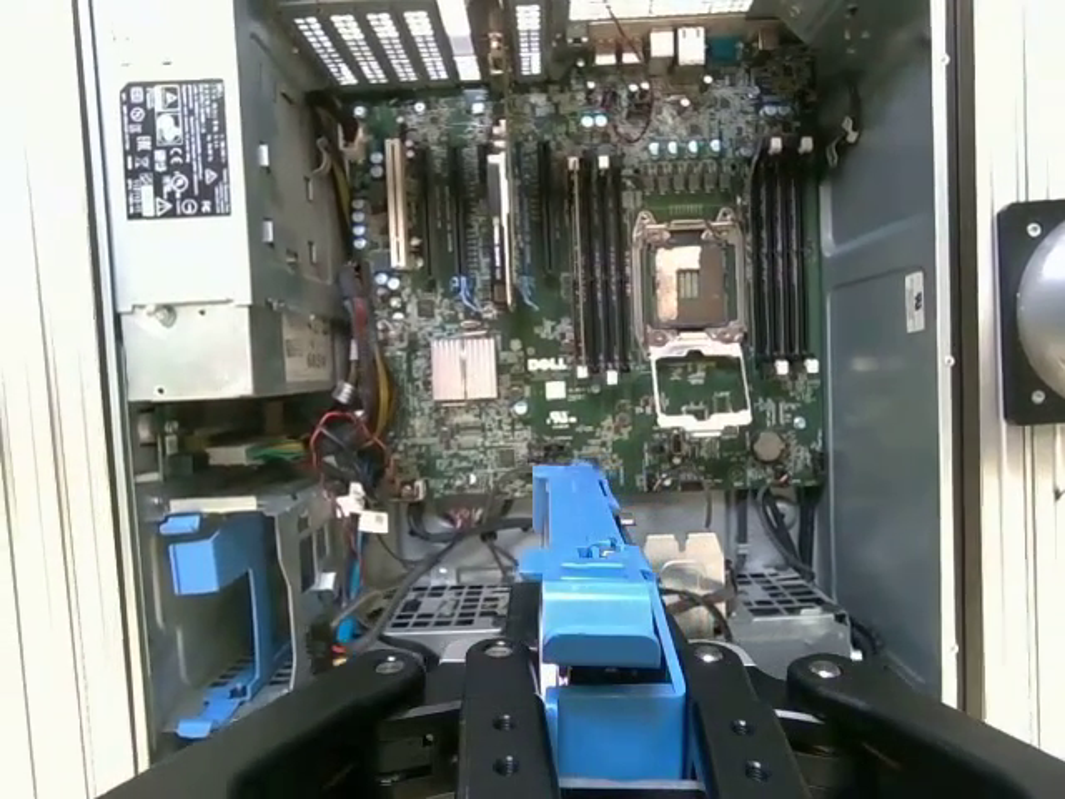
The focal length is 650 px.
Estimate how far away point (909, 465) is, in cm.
34.2
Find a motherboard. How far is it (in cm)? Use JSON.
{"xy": [586, 248], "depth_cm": 44.8}
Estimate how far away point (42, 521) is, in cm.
31.1
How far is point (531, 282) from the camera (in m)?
0.45
